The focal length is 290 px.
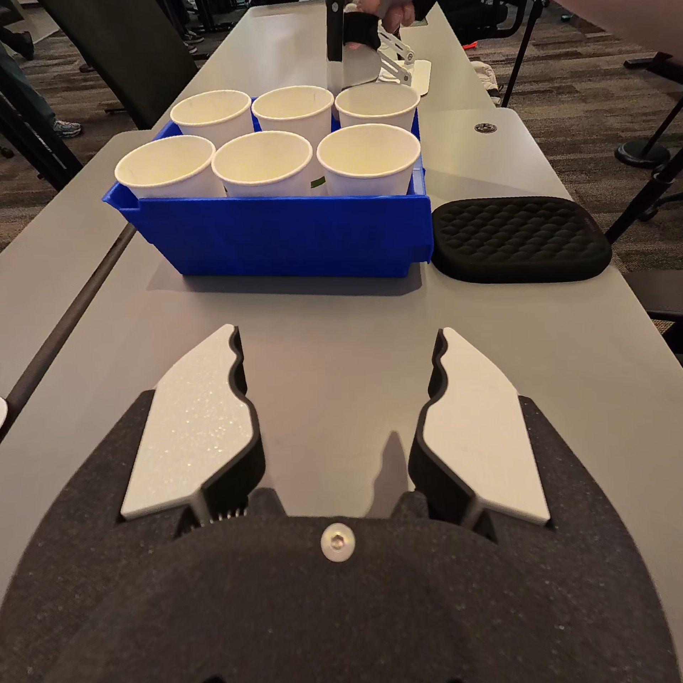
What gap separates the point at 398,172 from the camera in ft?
0.749

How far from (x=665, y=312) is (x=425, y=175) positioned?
1.245 feet

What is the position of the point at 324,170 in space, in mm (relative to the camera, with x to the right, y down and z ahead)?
(-14, -146, 244)

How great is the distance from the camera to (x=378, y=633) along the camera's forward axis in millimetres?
40

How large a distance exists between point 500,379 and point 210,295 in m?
0.309

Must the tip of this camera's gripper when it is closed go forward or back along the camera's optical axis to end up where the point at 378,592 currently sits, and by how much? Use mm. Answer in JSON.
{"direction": "back", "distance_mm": 101}

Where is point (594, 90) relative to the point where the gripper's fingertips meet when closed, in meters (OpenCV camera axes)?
(1.828, -1.809, 1.927)

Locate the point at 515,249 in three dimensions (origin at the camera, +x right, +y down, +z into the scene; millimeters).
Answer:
(183, -97, 300)

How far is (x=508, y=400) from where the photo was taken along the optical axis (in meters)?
0.085

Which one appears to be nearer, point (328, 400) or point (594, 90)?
point (328, 400)

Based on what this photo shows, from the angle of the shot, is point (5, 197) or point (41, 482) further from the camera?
point (5, 197)

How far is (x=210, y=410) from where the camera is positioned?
7.9cm

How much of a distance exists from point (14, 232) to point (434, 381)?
2.577 meters

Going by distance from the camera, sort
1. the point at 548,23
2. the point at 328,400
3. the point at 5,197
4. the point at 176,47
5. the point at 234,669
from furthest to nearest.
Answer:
the point at 548,23, the point at 5,197, the point at 176,47, the point at 328,400, the point at 234,669

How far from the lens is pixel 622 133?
1.734 metres

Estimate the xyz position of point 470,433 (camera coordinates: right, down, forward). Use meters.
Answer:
(0.034, 0.024, 0.075)

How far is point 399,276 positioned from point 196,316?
0.729ft

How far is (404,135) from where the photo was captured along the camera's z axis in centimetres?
25.7

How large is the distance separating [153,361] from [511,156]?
0.549 m

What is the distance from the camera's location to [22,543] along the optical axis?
8.04 inches

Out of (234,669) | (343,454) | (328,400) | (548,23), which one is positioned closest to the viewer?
(234,669)

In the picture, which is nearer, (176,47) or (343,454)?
(343,454)

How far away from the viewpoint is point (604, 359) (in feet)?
0.818

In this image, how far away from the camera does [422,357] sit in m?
0.263

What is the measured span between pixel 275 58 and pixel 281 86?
0.235 metres

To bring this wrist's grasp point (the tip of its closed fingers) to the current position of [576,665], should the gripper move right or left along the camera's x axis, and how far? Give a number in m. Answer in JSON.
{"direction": "right", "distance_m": 0.032}

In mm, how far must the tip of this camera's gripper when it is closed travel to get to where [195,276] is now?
268
